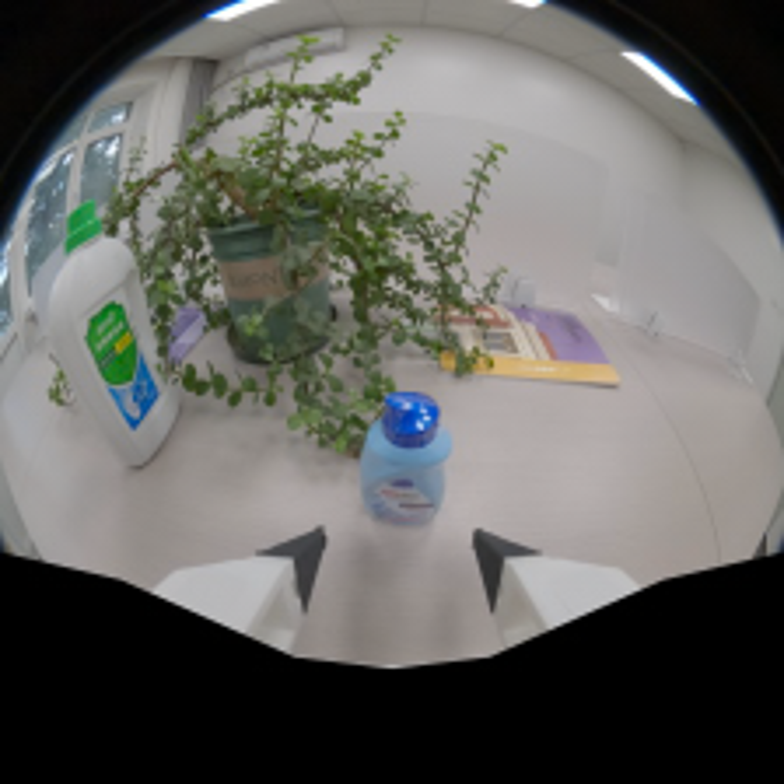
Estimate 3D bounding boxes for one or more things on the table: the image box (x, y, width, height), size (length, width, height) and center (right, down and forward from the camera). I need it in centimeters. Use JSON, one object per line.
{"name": "blue plastic bottle", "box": [360, 392, 92, 133], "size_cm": [4.7, 1.8, 11.4], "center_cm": [0.7, 5.1, 17.3]}

